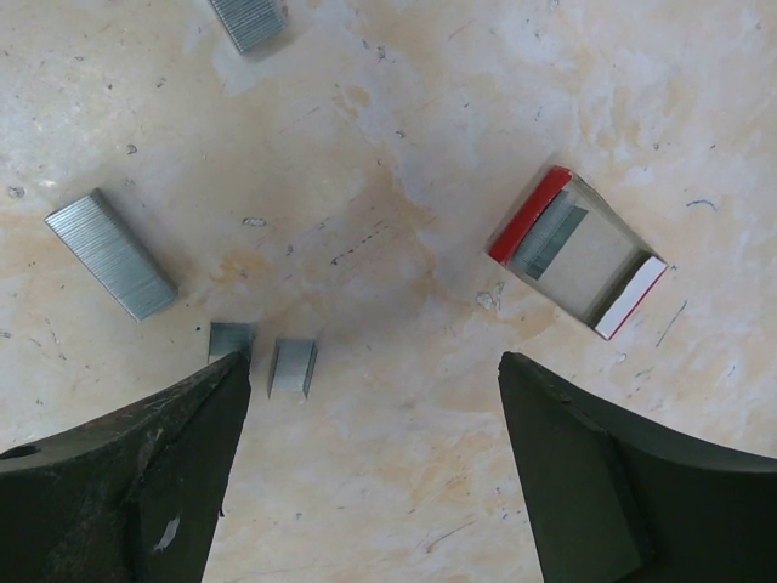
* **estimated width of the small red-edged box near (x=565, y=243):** 40 millimeters
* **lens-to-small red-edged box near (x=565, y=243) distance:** 166 millimeters
